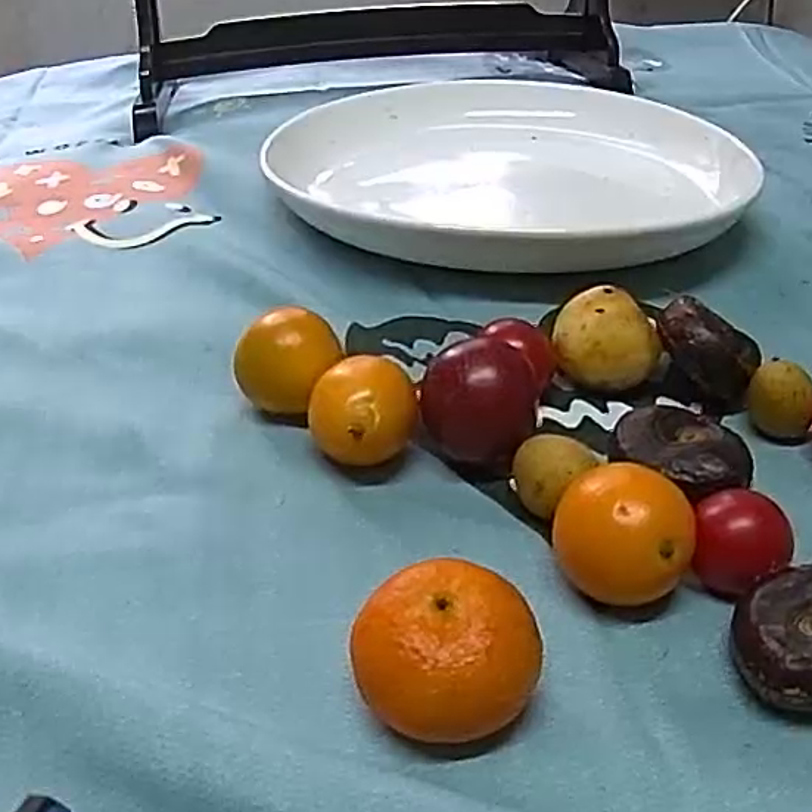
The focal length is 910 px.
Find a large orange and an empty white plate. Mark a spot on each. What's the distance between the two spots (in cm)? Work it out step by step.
Large orange: pixel (444, 647), depth ≈ 19.9 cm
Empty white plate: pixel (512, 173), depth ≈ 47.2 cm
Offset across the image ≈ 23.0 cm
Depth offset = 47.2 − 19.9 = 27.3 cm
Total distance = √(offset across the image² + depth offset²) = √(23.0² + 27.3²) = 35.7 cm
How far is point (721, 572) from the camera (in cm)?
23.9
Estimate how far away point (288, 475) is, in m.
0.288
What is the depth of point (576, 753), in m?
0.211
